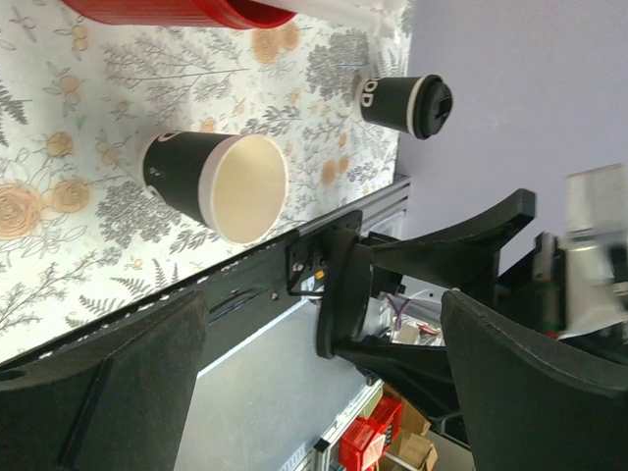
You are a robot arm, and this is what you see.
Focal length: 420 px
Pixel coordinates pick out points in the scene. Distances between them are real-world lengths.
Q1. What distance separates the spot at pixel (266, 90) from the spot at pixel (144, 121)?
A1. 15.5 centimetres.

Q2. What distance separates the spot at pixel (185, 22) from the spot at pixel (475, 111)?
A2. 64.8 centimetres.

Q3. What distance separates the spot at pixel (310, 91) from the spot at pixel (457, 218)?
A3. 46.5 centimetres.

Q4. Out of the spot at pixel (185, 22) and the spot at pixel (144, 121), which one is the farther away?
A4. The spot at pixel (144, 121).

